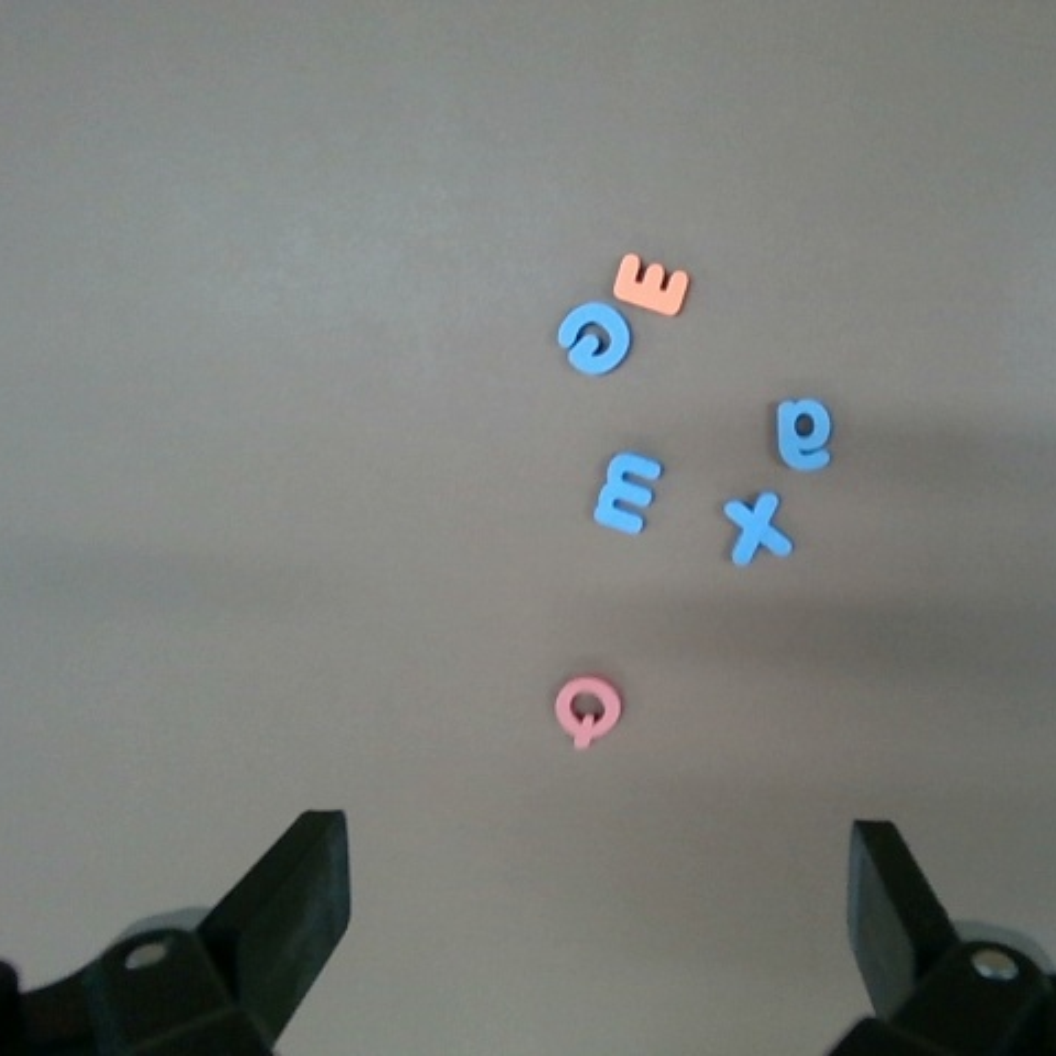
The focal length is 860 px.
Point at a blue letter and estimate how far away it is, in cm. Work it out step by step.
Pixel: (590, 357)
Edges: (570, 363), (620, 313)
Apparent size = √((620 - 570)² + (363 - 313)²) = 71 px
Actual size ≈ 3.3 cm
Depth = focal length · actual size / apparent size = 860 · 3.3 / 71 = 40.0 cm
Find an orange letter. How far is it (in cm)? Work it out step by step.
Pixel: (658, 291)
Edges: (619, 274), (685, 296)
Apparent size = √((685 - 619)² + (296 - 274)²) = 70 px
Actual size ≈ 3.2 cm
Depth = focal length · actual size / apparent size = 860 · 3.2 / 70 = 39.3 cm
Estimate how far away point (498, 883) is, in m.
0.466
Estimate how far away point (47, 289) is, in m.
0.403
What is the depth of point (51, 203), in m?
0.395
